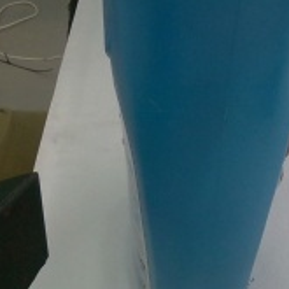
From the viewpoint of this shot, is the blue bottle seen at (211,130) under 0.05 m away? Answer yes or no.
no
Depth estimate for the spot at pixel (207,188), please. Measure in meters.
0.088
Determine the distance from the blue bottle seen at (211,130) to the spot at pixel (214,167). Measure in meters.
0.011
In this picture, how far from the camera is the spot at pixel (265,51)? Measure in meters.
0.064
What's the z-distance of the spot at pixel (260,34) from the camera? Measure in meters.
0.062
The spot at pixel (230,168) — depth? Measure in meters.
0.084
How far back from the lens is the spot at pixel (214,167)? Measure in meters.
0.083
